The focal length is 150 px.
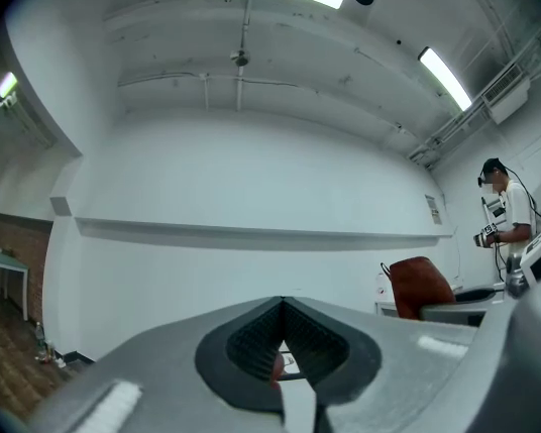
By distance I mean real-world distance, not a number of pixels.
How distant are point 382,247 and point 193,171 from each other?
2.130 meters

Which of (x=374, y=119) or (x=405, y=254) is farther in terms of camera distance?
(x=374, y=119)

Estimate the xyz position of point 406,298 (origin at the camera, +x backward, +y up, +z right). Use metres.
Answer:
(-0.134, -0.102, 0.168)

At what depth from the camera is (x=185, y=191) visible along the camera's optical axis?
1.163 meters

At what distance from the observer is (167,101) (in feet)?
4.761

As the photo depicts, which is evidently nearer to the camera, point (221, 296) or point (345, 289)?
point (221, 296)

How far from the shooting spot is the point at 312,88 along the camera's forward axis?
4.635ft

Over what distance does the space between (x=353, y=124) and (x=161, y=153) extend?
2.404 metres

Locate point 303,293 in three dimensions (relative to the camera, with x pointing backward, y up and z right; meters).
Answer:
(-1.185, -0.653, 0.273)

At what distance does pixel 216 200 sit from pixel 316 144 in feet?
4.259

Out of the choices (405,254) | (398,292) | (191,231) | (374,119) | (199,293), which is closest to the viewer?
(398,292)

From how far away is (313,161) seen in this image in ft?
5.048

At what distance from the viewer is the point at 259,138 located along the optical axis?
1.520m

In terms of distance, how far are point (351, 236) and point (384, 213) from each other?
533 mm

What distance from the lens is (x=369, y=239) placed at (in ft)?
4.911

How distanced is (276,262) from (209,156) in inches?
44.49

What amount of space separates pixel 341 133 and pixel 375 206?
1.151 meters

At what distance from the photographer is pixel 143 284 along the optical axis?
3.184ft

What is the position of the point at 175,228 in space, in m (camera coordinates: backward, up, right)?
(-1.176, -0.098, -0.804)

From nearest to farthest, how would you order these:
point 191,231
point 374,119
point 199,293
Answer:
point 199,293 → point 191,231 → point 374,119

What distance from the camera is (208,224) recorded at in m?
1.100

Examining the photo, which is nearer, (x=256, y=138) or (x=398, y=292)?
(x=398, y=292)

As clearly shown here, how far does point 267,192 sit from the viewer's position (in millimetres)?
1296
